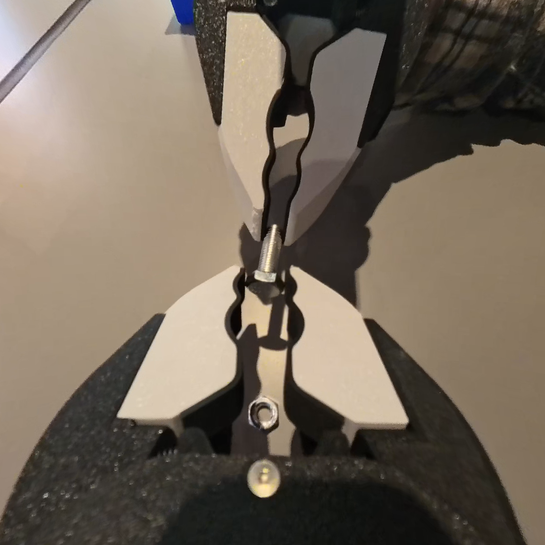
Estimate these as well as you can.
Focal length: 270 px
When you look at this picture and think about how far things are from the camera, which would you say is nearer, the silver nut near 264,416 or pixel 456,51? The silver nut near 264,416 sits closer.
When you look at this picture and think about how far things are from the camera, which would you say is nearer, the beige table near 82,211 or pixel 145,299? Pixel 145,299 sits closer.
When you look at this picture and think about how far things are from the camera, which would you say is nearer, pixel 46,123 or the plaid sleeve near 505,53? The plaid sleeve near 505,53 sits closer.
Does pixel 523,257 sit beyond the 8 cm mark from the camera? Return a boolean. true
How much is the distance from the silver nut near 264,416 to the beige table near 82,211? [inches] Roughly 8.8 in.
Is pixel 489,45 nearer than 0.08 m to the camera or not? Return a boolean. false
